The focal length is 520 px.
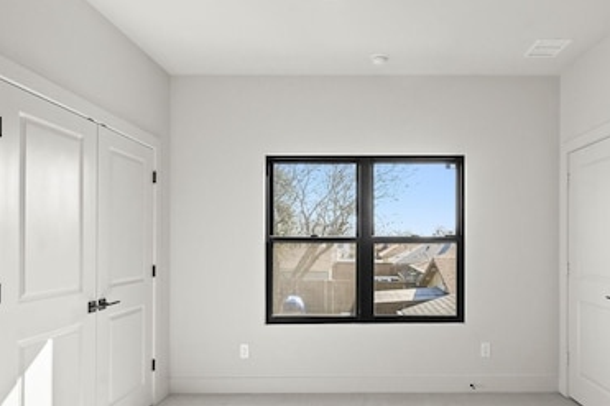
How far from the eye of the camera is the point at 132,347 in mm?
3879

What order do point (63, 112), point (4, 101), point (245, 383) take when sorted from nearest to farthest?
point (4, 101), point (63, 112), point (245, 383)

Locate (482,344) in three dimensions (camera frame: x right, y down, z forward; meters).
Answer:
(1.54, 1.22, 4.27)

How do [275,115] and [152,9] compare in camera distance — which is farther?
[275,115]

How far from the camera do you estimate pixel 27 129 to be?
2772mm

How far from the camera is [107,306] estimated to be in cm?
349

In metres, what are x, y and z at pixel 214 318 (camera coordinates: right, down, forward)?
(-0.76, 1.00, 4.52)

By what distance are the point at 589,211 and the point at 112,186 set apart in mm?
3445

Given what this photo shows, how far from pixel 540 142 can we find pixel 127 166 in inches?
131

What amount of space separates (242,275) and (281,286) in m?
0.35

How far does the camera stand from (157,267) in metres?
4.31

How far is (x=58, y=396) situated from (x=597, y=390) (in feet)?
11.7

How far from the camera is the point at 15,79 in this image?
2663 millimetres

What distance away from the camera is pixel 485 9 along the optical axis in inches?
127

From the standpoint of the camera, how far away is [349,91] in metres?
4.59

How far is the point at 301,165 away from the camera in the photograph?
4.67 metres

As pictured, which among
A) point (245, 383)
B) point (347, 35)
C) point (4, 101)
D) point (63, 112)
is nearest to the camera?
point (4, 101)

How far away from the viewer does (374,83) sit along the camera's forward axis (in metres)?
4.57

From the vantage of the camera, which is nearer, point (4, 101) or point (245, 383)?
point (4, 101)

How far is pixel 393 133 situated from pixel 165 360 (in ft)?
9.03

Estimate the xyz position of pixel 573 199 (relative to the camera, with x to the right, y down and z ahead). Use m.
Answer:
(2.21, -0.03, 4.06)

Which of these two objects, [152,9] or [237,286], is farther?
[237,286]

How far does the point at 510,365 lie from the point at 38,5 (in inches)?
163
